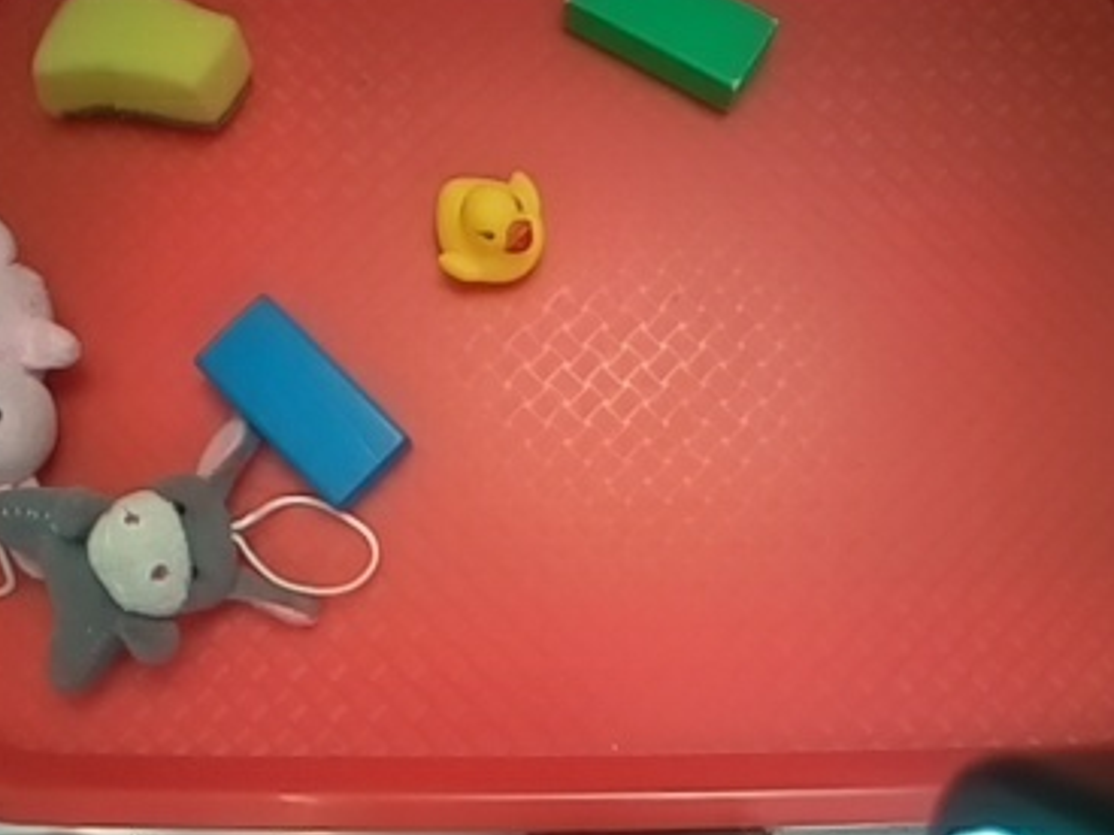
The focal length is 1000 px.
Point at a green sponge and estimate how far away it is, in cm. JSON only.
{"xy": [140, 49], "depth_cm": 27.9}
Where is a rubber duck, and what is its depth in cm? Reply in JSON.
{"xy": [491, 222], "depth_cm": 27.9}
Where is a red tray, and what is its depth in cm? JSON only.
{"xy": [912, 673], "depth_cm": 28.2}
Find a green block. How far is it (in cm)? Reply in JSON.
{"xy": [670, 25], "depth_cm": 29.3}
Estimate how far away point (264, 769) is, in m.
0.272
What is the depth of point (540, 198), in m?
0.298
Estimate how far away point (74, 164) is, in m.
0.300
